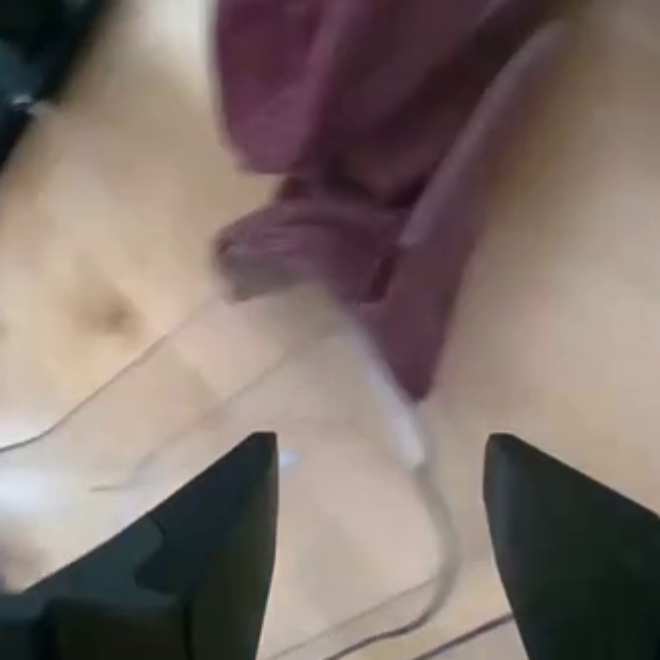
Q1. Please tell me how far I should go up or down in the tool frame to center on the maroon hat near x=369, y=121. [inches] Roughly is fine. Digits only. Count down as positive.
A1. -2

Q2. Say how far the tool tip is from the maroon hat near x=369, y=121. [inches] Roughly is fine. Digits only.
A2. 8

